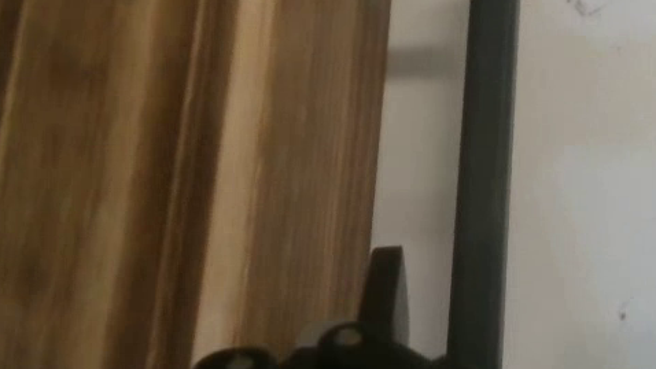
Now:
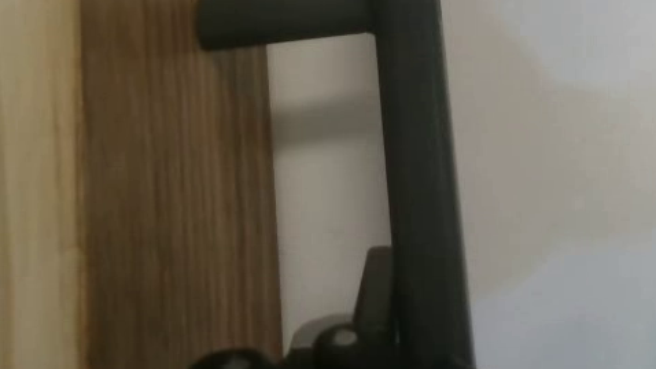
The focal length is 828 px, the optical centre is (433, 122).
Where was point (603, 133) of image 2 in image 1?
out of view
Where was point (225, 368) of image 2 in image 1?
on the gripper
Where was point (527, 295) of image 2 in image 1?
out of view
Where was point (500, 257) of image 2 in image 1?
out of view
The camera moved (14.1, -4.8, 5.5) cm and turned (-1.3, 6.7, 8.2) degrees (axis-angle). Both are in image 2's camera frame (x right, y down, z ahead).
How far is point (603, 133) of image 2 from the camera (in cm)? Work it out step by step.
Match in image 1: out of view, so can't triangulate
Estimated depth ≈ 24.0 cm
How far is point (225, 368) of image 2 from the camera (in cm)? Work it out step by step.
Match in image 1: it moves with the camera, so can't triangulate
Estimated depth ≈ 11.9 cm
